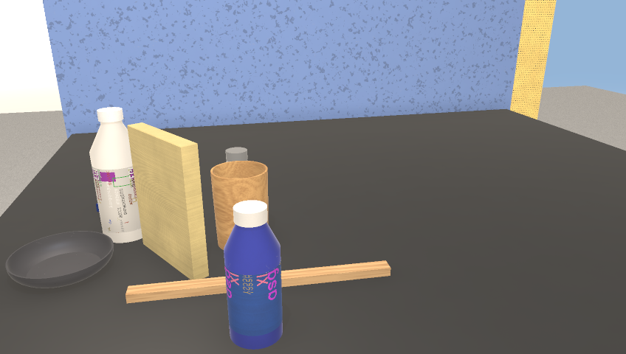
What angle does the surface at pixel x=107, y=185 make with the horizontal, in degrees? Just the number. 90
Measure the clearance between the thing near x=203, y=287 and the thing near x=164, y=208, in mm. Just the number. 10
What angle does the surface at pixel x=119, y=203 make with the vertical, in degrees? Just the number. 0
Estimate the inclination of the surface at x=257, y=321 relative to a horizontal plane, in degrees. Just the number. 90
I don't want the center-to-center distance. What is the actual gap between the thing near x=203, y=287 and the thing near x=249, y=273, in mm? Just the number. 47
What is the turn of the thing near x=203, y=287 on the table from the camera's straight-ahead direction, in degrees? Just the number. 79
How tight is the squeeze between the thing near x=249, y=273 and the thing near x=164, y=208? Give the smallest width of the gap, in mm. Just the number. 93
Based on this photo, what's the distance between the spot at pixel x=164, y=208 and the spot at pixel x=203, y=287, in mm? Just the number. 107
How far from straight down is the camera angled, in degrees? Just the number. 70
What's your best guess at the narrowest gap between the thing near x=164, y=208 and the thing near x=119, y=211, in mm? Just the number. 18
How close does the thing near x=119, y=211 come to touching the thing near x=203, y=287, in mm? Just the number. 129
